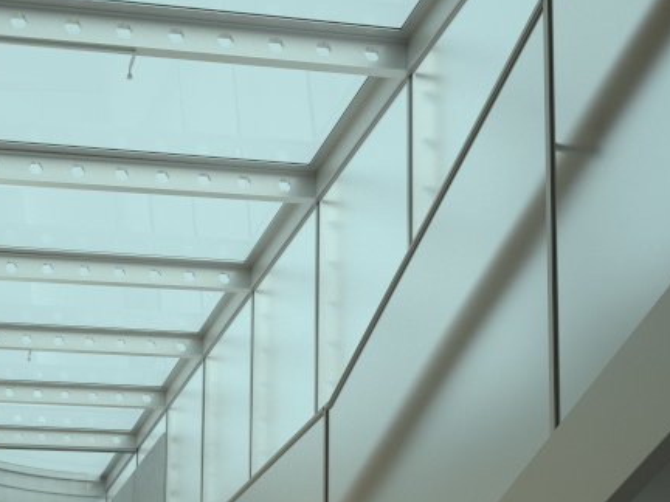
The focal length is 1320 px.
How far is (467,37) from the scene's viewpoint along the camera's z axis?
7.95 meters

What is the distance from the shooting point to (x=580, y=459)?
2.62 metres

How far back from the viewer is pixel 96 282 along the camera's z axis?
11234 mm

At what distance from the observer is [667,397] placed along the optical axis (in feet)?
7.83

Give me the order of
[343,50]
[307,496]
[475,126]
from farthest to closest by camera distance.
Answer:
[343,50]
[307,496]
[475,126]

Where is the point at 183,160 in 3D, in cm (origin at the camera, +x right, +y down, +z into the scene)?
(-108, -61, 991)

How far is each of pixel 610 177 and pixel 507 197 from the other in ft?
1.49

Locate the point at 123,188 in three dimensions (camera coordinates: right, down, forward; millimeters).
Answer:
(-1485, -429, 9730)

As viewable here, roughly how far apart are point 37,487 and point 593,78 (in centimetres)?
1351

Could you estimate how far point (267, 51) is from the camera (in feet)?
27.8

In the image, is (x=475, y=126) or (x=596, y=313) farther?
(x=475, y=126)

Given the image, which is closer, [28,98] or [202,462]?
[28,98]

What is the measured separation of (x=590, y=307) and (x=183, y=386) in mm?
11400

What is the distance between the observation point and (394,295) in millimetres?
3797

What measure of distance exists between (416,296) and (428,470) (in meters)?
0.50

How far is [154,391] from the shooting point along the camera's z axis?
576 inches

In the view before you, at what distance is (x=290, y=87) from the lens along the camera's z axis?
9184 mm

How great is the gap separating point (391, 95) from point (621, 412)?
6545 millimetres

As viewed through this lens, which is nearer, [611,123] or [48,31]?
[611,123]

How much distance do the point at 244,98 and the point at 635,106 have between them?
6649 millimetres

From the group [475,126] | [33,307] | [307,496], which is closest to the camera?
[475,126]

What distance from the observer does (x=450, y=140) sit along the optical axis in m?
7.94

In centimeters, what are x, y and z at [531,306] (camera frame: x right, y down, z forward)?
(42, 12, 299)
